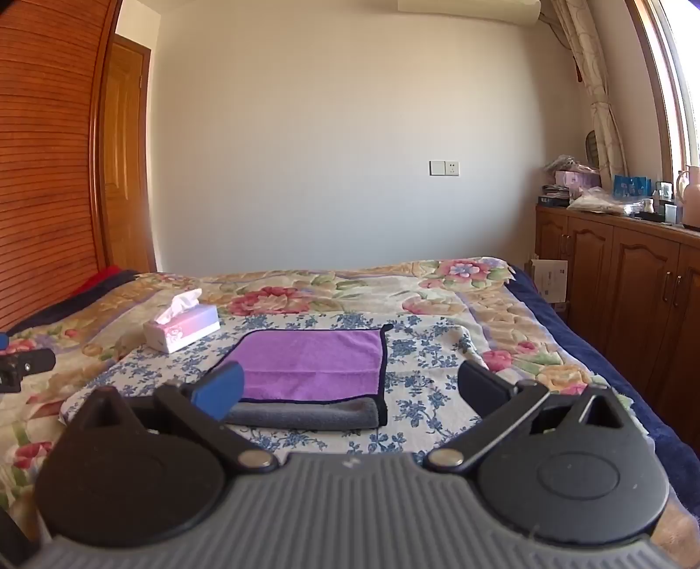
<question>Looking at this photo, what's the depth of the spot at (425, 43)? No need to be exact.</question>
<answer>1.5 meters</answer>
<question>Does the spot at (404, 407) or the spot at (323, 204) sit farther from the camera?</question>
<answer>The spot at (323, 204)</answer>
<question>Distance, the spot at (374, 178) to the spot at (323, 204)? No need to be exact.</question>
<answer>0.3 meters</answer>
<question>Distance of the spot at (401, 190) from the lens? No need to be exact.</question>
<answer>1.7 meters</answer>
<question>how far apart the spot at (404, 407) and the spot at (401, 190)
No need to be exact.</question>
<answer>1.5 meters</answer>
